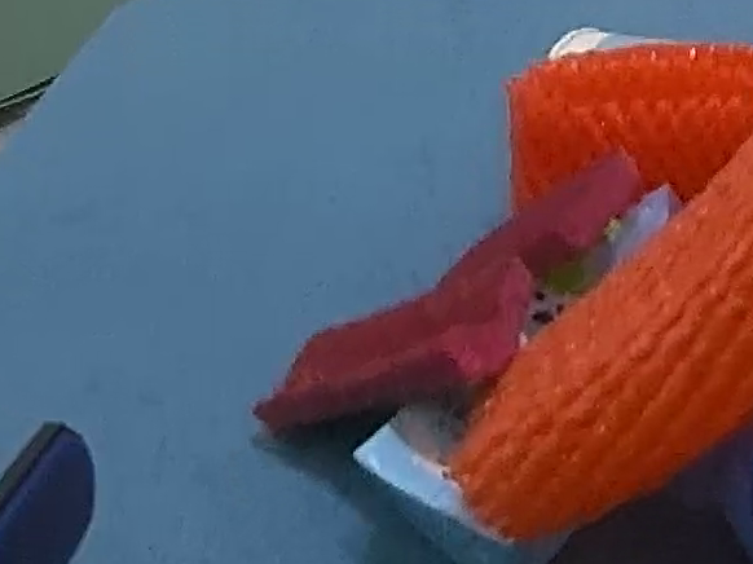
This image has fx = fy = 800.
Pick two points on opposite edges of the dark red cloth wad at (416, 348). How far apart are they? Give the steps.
Physical size: about 11.0 cm
Edge pixels: (285, 430), (603, 234)
Apparent size = sqrt((603 - 285)^2 + (430 - 234)^2) = 374 px
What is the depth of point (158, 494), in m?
0.229
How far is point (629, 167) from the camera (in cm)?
23.1
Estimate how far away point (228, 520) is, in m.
0.220
